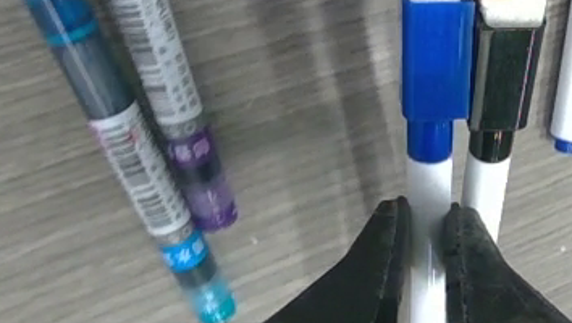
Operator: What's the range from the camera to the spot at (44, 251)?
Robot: Approximately 0.166m.
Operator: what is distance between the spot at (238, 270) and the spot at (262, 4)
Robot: Around 0.067m.
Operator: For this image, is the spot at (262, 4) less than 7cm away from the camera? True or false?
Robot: false
